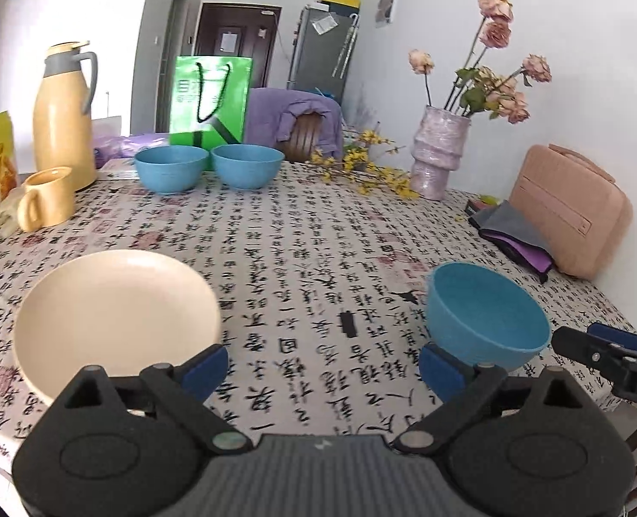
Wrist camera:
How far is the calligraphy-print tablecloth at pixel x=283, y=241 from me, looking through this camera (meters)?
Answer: 0.47
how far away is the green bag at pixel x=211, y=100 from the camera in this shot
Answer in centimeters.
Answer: 62
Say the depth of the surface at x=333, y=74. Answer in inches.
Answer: 114
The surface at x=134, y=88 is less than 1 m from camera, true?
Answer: no
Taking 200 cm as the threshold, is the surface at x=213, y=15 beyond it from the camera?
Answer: yes
